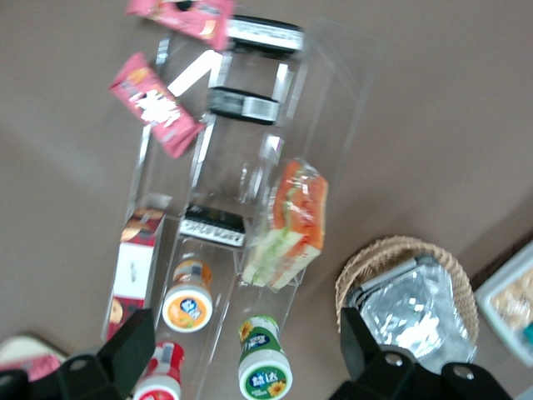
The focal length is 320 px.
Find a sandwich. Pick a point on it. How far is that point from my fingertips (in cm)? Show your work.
Where the fingertips would meet: pixel (250, 310), depth ≈ 15.5 cm
Sandwich: pixel (291, 222), depth ≈ 26.5 cm
Ahead = object depth − fingertip depth = 26.5 − 15.5 = 11.0 cm
Right of the fingertips ≈ 2.8 cm
Down from the fingertips ≈ -3.5 cm
Distance = √(ahead² + right² + down²) = √(11.0² + 2.8² + (-3.5)²) = 11.9 cm
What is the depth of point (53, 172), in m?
0.464
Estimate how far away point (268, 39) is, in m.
0.321
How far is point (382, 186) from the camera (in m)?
0.528
